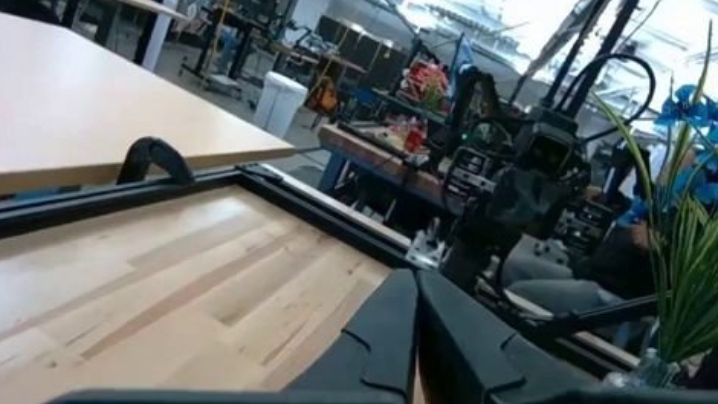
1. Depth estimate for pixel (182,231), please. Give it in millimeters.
545mm.
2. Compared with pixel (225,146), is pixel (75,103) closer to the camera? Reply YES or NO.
YES.
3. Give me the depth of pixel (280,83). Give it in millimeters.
4914mm.
